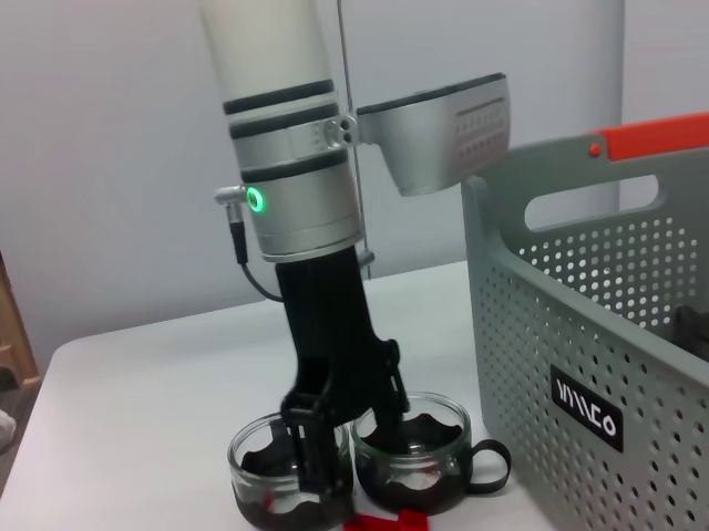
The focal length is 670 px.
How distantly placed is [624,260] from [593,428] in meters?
0.226

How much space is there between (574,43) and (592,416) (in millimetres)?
563

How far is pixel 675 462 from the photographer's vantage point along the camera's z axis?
26.5 cm

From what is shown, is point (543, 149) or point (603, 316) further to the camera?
point (543, 149)

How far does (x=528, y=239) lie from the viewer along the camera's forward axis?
483mm

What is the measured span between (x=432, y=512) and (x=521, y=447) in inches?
2.61

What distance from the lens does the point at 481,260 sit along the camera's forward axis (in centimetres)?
41.2

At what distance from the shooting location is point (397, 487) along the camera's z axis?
0.396 meters

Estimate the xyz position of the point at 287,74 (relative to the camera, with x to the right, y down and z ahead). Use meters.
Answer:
(-0.036, -0.094, 0.327)

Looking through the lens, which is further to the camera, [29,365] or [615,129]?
[29,365]

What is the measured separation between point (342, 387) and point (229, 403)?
0.732 ft

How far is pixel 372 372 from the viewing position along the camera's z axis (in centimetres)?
38.1

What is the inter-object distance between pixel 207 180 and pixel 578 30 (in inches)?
17.49

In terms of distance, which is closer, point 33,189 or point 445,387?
point 445,387

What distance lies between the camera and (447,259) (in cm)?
82.5

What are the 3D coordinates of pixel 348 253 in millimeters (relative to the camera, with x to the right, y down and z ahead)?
(-7, -8, 359)

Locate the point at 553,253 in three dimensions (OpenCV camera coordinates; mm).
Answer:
(140, -10, 493)

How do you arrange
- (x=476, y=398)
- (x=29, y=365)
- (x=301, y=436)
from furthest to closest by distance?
(x=29, y=365)
(x=476, y=398)
(x=301, y=436)

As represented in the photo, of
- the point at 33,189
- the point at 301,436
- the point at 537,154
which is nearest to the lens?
the point at 301,436

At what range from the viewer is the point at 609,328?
276mm

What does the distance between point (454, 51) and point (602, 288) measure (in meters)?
0.346

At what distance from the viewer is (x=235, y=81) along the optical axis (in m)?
0.330

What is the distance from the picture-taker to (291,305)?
366 mm
